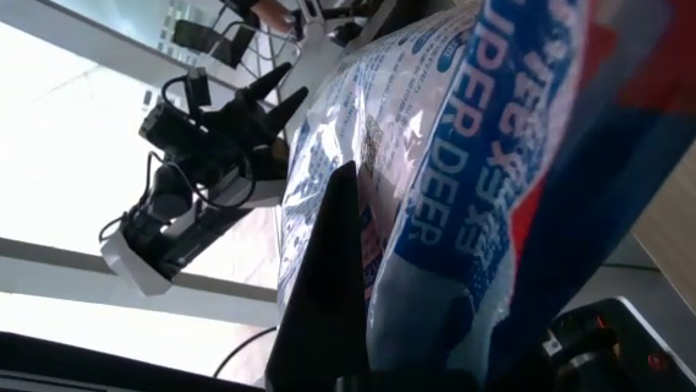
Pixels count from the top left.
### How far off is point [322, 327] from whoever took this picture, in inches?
2.9 inches

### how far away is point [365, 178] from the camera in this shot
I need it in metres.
0.104 metres

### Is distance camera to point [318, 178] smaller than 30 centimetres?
Yes

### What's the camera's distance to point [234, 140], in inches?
21.0 inches

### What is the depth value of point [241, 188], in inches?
21.4 inches

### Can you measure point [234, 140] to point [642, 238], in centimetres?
47.0 centimetres

